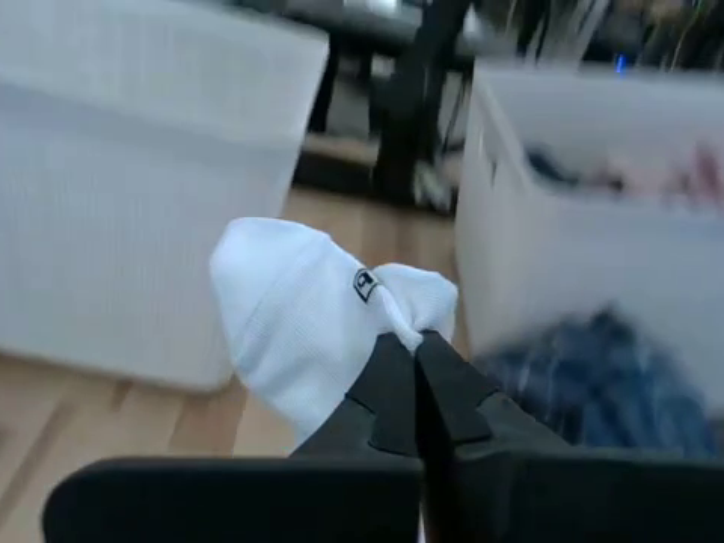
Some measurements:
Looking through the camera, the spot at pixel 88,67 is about 48.5 centimetres away.
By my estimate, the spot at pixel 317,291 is 12.1 centimetres from the camera.
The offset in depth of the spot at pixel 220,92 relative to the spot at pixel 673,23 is -354.3 centimetres.
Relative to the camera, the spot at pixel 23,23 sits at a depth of 46.1 centimetres.
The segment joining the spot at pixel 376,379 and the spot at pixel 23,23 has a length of 56.6 centimetres.
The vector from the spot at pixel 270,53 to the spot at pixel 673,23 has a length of 480.1 centimetres.
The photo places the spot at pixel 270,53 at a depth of 47.7 centimetres.
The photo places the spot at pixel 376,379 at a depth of 8.1 centimetres.
